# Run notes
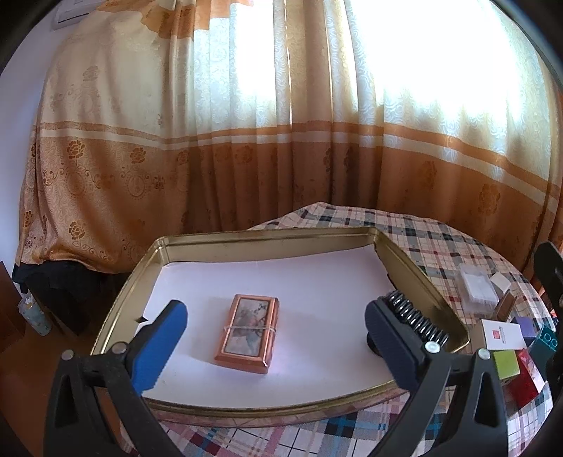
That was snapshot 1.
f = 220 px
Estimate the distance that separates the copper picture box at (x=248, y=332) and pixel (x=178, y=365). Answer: 67 mm.
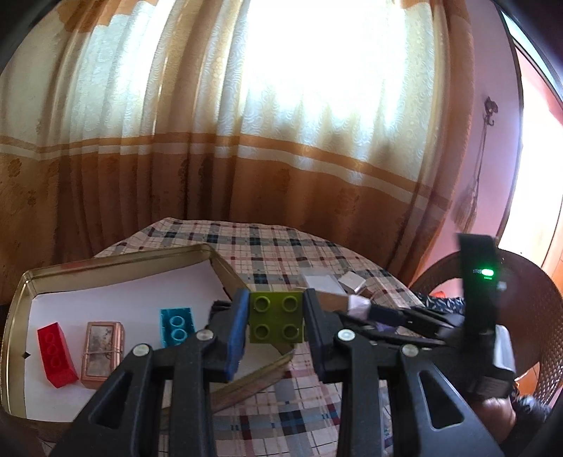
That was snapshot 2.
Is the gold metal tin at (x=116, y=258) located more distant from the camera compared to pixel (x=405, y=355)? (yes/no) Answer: Yes.
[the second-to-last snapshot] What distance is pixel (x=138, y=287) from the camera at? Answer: 184 mm.
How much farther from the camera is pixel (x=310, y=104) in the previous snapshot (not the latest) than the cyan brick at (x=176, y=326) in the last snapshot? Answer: 359 mm.
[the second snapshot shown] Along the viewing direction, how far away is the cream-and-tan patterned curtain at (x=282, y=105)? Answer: 513 mm.
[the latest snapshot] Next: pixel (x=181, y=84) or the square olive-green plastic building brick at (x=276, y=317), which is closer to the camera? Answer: The square olive-green plastic building brick at (x=276, y=317).
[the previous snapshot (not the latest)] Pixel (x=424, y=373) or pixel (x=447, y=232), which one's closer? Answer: Pixel (x=424, y=373).
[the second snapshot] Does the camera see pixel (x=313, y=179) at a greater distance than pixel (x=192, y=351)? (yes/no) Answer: Yes.
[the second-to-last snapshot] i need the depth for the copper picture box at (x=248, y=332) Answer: 159 mm.
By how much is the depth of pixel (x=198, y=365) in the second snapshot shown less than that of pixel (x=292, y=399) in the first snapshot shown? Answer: 63 mm.
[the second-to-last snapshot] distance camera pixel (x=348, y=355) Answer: 154 mm.
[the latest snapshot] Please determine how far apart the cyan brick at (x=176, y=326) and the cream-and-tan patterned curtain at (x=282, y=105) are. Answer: 579 mm.
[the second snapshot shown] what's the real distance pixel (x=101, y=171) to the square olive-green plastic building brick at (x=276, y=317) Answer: 929 mm.
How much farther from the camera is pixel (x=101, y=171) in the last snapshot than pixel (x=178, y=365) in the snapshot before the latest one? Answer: 483 mm.
